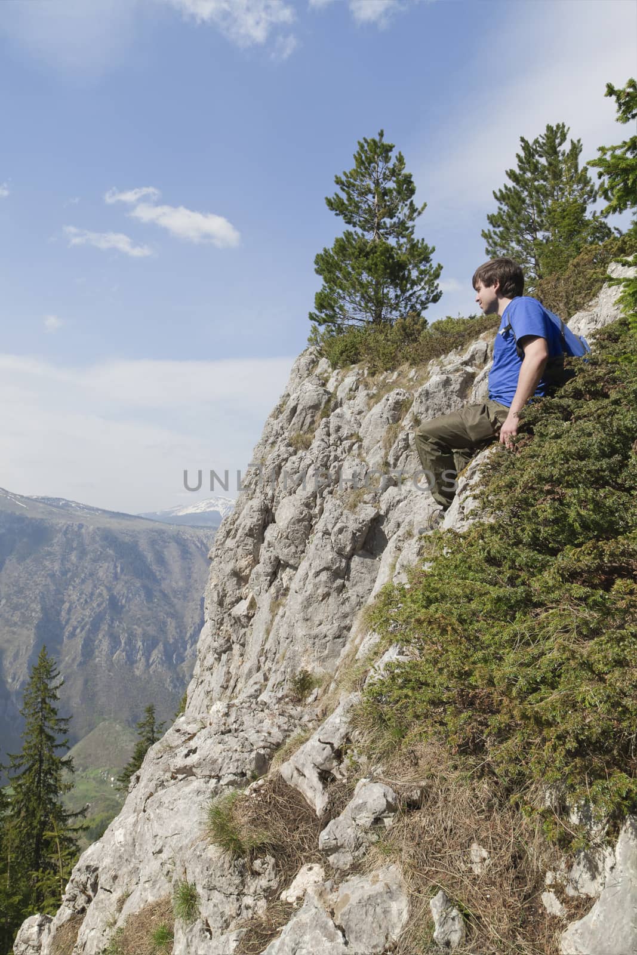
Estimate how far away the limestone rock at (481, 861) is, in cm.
342.0
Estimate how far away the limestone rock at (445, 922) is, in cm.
312.9
